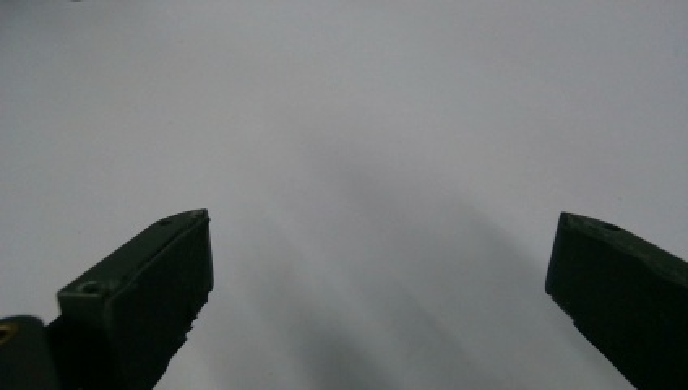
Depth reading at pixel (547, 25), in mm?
234 mm

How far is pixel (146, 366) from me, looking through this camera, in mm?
61 mm

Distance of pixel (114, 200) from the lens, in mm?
164 mm

